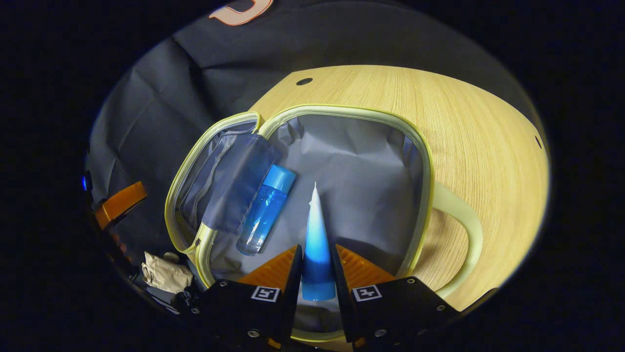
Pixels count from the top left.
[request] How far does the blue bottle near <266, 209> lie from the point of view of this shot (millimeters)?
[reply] ~194 mm.
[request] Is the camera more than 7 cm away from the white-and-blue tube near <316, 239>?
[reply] Yes.
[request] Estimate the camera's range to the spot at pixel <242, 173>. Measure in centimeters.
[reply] ~18.6 cm.
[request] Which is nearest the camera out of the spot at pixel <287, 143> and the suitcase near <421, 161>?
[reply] The suitcase near <421, 161>.
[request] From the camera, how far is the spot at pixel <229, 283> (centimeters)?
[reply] ~6.2 cm.
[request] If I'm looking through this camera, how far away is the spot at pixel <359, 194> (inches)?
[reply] ~7.3 in.
